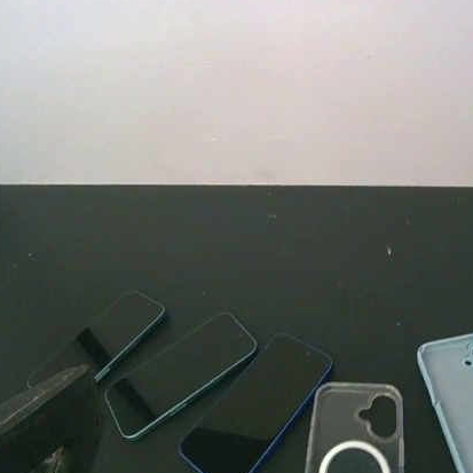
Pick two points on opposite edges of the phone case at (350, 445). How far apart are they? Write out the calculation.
Actual size: about 7.7 cm
Endpoints: (308, 445), (403, 445)
Apparent size = 403 - 308 = 95 px
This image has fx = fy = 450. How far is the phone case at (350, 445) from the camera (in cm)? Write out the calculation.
Distance from the camera = focal length * actual size / apparent size = 450 * 7.7 / 95 = 36.5 cm
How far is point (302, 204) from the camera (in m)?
0.64
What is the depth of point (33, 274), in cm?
61.2
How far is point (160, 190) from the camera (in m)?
0.74
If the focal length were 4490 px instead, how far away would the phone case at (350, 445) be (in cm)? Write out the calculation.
Distance from the camera = focal length * actual size / apparent size = 4490 * 7.7 / 95 = 363.9 cm
